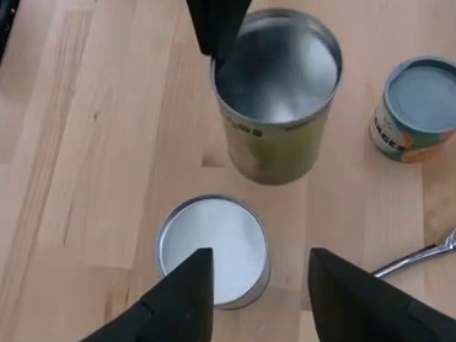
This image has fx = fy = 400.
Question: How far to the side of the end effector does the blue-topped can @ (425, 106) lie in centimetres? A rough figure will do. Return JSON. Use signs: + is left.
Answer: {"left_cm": -14}

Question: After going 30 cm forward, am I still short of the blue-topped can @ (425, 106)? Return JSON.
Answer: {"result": false}

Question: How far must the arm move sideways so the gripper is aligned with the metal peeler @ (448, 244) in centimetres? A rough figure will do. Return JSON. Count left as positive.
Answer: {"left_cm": -16}

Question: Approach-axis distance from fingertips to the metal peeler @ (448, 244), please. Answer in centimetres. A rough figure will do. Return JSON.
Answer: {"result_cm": 18}

